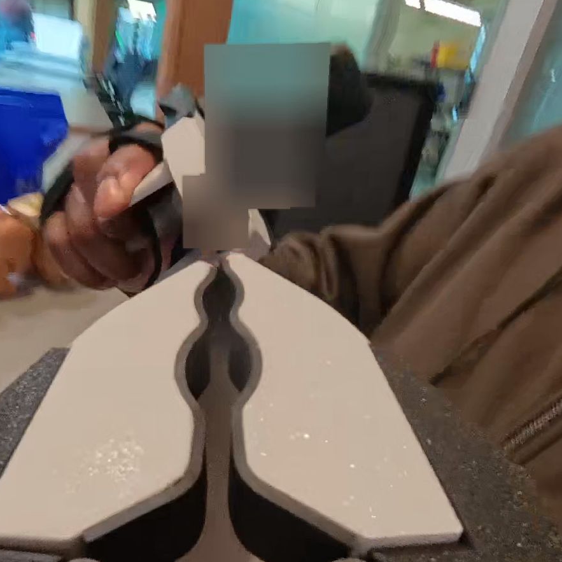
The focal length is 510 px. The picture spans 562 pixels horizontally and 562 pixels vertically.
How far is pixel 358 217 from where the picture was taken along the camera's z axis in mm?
929

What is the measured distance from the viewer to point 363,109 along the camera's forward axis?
0.964 feet

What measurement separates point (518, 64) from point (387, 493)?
236.9 cm

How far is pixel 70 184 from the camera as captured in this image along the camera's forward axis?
26.3cm

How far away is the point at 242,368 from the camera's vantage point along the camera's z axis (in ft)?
0.33

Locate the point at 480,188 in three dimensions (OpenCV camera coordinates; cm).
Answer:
(15.8, -7.4, 44.7)

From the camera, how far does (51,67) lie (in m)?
4.78

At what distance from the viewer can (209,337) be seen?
43.7 cm

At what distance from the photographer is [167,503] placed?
66 mm

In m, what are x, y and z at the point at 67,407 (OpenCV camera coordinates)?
(-0.035, 0.020, 0.078)

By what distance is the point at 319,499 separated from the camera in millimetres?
68

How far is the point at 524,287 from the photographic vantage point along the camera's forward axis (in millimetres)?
353

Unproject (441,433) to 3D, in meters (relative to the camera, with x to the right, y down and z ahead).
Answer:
(0.023, 0.023, 0.080)
